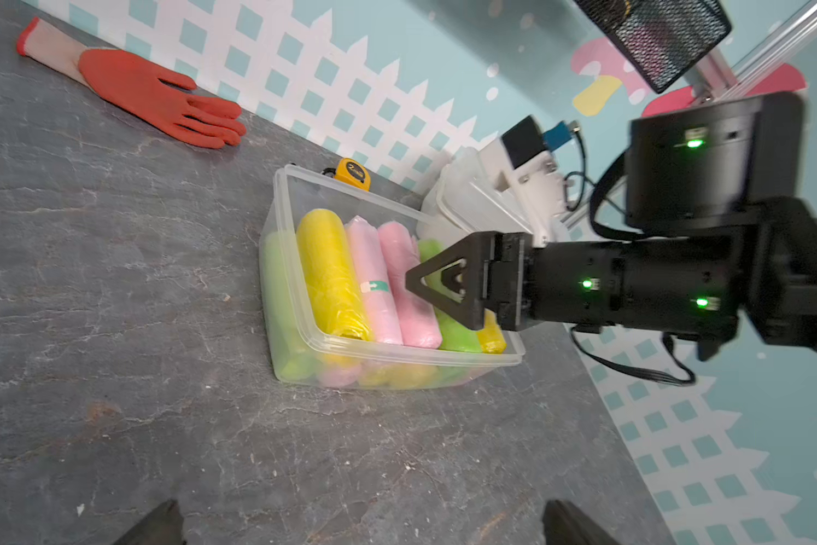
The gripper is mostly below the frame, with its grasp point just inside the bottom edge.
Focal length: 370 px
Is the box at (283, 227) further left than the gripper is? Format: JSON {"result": true}
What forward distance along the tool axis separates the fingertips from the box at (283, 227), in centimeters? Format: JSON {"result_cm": 25.4}
